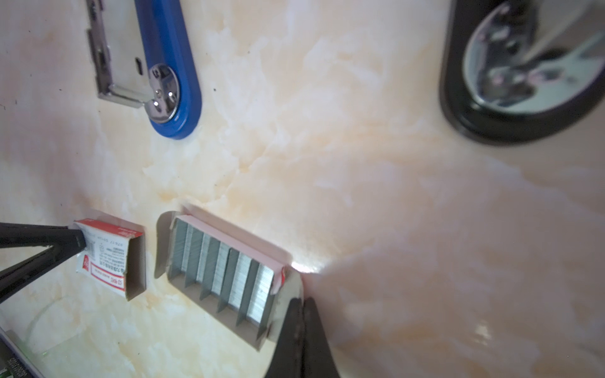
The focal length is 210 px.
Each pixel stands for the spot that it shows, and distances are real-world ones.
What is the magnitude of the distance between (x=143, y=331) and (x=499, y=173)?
224 mm

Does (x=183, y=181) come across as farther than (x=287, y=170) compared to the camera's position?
Yes

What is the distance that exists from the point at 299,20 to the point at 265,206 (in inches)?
3.06

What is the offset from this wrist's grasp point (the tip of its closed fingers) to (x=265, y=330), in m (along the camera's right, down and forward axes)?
(-0.016, 0.015, 0.010)

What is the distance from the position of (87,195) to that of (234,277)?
0.519ft

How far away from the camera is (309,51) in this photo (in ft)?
0.29

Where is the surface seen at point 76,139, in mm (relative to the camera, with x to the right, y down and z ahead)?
(-183, -39, 173)

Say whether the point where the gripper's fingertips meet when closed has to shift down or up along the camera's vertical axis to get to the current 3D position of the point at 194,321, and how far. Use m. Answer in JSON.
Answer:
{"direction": "down", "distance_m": 0.026}

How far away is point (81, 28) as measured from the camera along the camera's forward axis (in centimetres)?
15.7

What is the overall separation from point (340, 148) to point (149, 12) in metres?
0.12

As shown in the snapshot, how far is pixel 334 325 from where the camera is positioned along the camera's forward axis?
94 millimetres

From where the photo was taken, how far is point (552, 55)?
0.05 metres

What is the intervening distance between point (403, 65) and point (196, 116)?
0.331ft

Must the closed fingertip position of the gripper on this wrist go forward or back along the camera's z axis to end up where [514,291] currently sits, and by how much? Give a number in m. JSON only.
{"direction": "back", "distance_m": 0.026}

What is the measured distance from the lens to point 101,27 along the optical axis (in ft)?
0.30

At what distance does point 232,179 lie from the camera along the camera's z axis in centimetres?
11.1

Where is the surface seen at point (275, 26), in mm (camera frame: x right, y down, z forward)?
(-11, -68, 94)

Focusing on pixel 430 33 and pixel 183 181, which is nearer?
pixel 430 33

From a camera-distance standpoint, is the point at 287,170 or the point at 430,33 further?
the point at 287,170

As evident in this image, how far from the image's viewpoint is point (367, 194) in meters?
0.08

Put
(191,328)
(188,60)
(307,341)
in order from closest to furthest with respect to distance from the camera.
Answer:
(307,341), (188,60), (191,328)

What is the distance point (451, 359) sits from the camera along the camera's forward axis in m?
0.08

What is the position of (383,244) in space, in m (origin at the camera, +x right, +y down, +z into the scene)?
(0.032, 0.020, 0.083)

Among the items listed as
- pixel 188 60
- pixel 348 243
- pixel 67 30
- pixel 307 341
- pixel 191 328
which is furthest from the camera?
pixel 67 30

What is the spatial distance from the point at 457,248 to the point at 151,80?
14.9 centimetres

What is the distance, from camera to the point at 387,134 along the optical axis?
0.260 feet

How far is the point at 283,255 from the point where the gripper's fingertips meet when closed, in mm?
23
